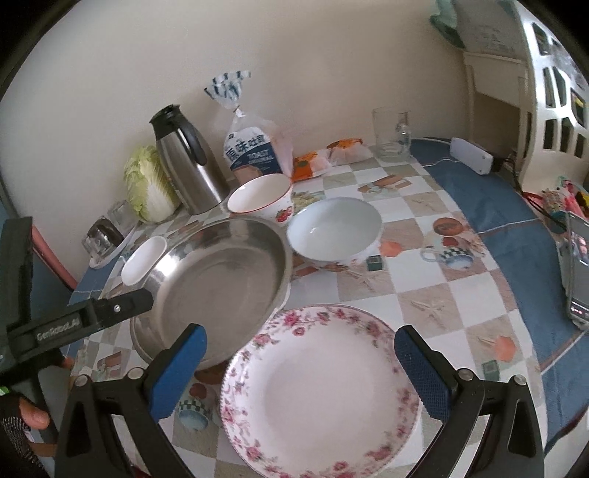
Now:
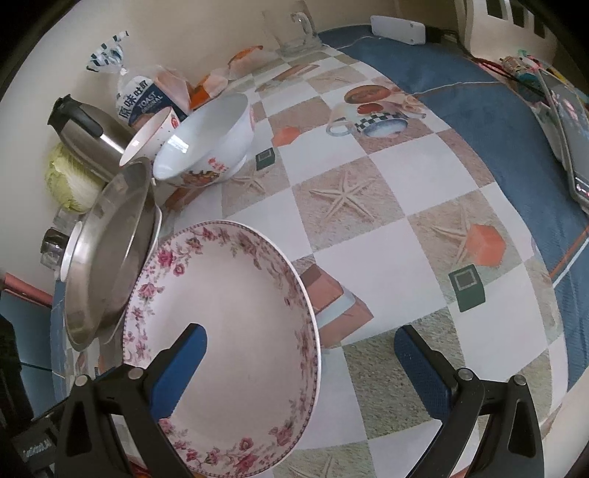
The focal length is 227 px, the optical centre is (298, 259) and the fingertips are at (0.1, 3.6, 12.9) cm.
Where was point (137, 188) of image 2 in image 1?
[256, 246]
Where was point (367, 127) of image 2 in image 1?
[447, 259]
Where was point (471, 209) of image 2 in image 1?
[500, 326]
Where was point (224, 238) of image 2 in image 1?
[354, 320]
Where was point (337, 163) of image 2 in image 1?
[428, 284]
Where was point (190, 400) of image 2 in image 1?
[287, 433]
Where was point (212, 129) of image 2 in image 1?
[335, 221]
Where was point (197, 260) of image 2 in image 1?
[319, 328]
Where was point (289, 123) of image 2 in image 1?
[392, 237]
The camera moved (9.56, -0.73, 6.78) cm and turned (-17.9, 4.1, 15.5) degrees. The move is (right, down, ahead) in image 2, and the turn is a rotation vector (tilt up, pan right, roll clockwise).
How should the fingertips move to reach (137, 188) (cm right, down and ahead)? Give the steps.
Match in image 1: (256, 246)
Lens distortion: too large to triangulate
Estimated depth ≈ 20.8 cm
Right of the camera ≈ -19.0 cm
Down from the camera ≈ -8.4 cm
From the fingertips = (right, down, depth) − fingertips = (-19.0, -8.4, 20.8) − (0.1, 3.6, 12.9) = (-19.1, -12.0, 7.9) cm
Would closing now pinch that exact spot? no
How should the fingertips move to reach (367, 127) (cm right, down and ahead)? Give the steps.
Match in image 1: (447, 259)
Lens distortion: too large to triangulate
Estimated depth ≈ 16.9 cm
Right of the camera ≈ 6.1 cm
Down from the camera ≈ -11.6 cm
From the fingertips = (right, down, depth) − fingertips = (6.1, -11.6, 16.9) − (0.1, 3.6, 12.9) = (6.0, -15.2, 4.0) cm
Would closing now pinch that exact spot? no
